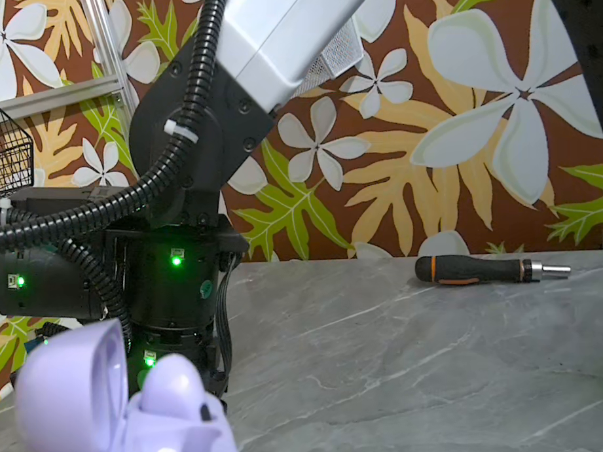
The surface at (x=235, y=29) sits 20.5 cm from the camera.
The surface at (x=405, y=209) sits 78.2 cm from the camera.
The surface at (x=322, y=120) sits 77.7 cm from the camera.
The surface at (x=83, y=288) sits 20.8 cm from the camera.
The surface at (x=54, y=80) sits 74.8 cm from the camera.
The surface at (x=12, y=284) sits 19.7 cm from the camera.
